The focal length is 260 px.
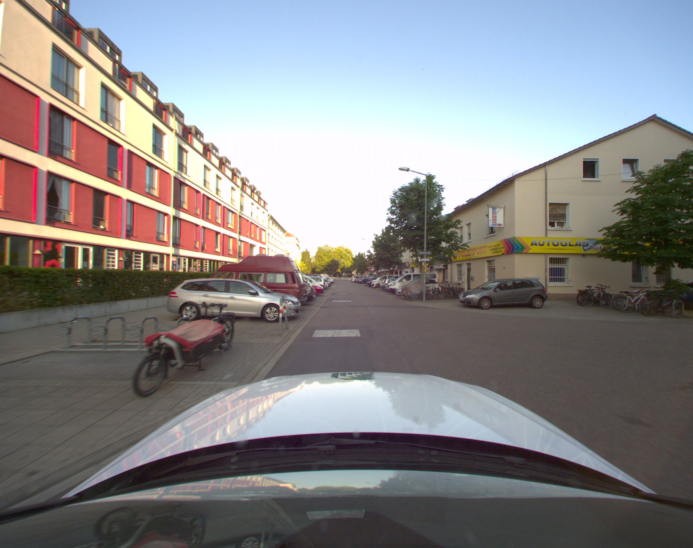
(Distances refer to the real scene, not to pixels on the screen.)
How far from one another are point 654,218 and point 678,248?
1.67 m

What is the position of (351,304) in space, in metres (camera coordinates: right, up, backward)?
(0.32, -1.77, -15.37)

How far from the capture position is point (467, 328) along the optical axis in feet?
26.6

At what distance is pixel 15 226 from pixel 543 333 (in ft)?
72.5

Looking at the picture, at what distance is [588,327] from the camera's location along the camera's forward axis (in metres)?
8.53

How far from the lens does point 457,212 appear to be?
2481cm

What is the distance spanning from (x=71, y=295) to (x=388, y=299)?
53.4ft

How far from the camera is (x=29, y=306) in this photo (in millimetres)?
7617

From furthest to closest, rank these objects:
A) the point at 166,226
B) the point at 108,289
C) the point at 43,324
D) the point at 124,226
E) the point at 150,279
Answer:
the point at 166,226 → the point at 124,226 → the point at 150,279 → the point at 108,289 → the point at 43,324

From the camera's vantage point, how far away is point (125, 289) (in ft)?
34.5

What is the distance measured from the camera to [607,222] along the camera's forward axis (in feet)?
55.2

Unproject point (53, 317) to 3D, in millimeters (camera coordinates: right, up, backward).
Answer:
(-8629, -1272, -7875)

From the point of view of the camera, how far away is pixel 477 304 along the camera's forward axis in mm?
13217

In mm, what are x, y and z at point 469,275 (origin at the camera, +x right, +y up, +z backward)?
(11001, -188, -23486)

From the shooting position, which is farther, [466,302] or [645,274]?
[645,274]

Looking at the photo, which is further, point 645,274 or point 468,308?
point 645,274

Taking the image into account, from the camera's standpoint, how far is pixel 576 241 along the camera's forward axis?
1661 centimetres

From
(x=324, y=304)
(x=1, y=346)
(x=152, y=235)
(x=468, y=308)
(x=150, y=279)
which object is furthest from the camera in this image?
(x=152, y=235)

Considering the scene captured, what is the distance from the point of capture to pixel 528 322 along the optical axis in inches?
365

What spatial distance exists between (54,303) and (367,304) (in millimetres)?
12413

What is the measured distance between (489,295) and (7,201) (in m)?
23.1

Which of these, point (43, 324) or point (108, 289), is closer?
point (43, 324)

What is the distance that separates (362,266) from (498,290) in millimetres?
59208
